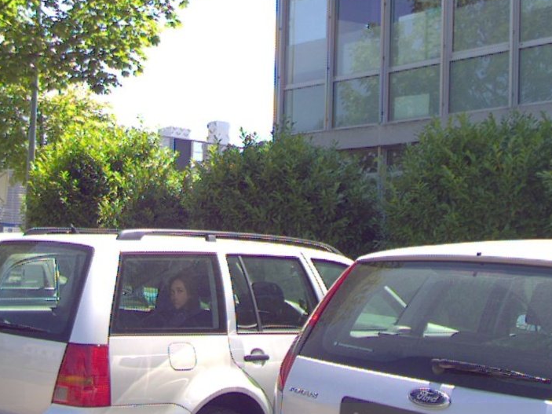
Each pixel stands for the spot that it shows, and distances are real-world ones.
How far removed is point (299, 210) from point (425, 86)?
4.73m

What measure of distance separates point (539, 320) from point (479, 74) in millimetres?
11031

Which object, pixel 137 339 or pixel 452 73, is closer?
pixel 137 339

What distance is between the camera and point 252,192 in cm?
1073

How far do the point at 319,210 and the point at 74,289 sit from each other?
733cm

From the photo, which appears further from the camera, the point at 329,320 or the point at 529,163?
the point at 529,163

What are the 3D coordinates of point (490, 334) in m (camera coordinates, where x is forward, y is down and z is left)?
(3.21, 0.49, -0.85)

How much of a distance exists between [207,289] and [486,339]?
58.0 inches

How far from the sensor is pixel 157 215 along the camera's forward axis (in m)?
12.4

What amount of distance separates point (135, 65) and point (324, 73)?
5109mm

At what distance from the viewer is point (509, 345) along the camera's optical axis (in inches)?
121

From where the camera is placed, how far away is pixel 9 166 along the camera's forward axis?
19.6 meters

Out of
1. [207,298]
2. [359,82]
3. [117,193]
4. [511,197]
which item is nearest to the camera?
[207,298]

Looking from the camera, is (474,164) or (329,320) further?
(474,164)

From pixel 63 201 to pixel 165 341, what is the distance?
10.2 metres

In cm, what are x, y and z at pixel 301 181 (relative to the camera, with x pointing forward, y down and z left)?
(1060, -34, -31)

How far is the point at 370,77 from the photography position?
14.7 meters

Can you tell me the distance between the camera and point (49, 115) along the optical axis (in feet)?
68.4

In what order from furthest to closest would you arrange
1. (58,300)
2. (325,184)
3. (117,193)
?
(117,193)
(325,184)
(58,300)

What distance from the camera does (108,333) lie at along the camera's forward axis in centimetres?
345

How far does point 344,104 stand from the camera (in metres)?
15.2

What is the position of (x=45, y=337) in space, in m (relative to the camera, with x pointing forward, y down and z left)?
(3.30, 0.55, 1.01)

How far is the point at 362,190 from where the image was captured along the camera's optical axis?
11.0m
